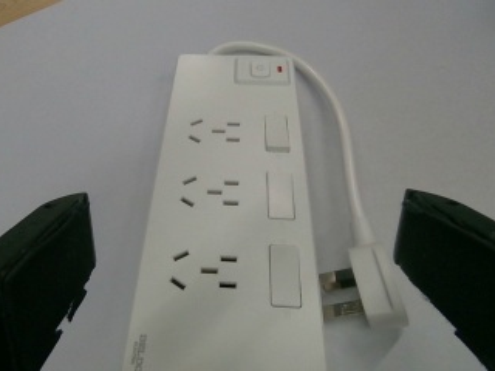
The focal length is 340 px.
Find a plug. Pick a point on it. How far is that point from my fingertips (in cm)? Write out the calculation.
Where the fingertips would meet: at (237, 208), depth ~ 11.4 cm
Plug: at (381, 305), depth ~ 14.3 cm
Ahead = object depth - fingertip depth = 14.3 - 11.4 = 2.9 cm
Right of the fingertips ~ 6.4 cm
Down from the fingertips ~ 4.4 cm
Total distance = sqrt(ahead**2 + right**2 + down**2) = sqrt(2.9**2 + 6.4**2 + 4.4**2) = 8.3 cm
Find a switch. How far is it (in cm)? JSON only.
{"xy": [277, 144], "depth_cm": 20.0}
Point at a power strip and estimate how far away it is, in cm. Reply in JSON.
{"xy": [228, 313], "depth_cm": 15.0}
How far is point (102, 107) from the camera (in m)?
0.26
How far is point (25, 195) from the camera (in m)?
0.22
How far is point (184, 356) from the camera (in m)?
0.14
